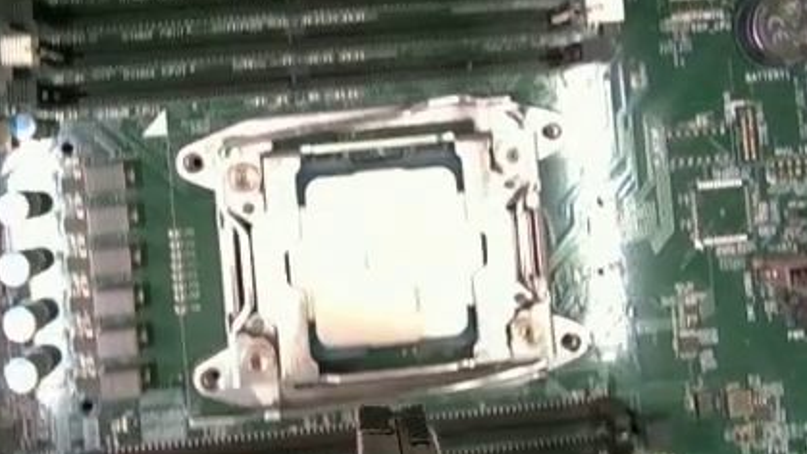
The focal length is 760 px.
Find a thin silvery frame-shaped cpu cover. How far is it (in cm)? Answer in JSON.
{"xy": [384, 135], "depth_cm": 19.7}
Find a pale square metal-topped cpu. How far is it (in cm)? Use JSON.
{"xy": [388, 260], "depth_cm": 19.2}
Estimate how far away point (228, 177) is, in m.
0.19
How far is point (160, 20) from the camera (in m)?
0.20
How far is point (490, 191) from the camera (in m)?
0.20
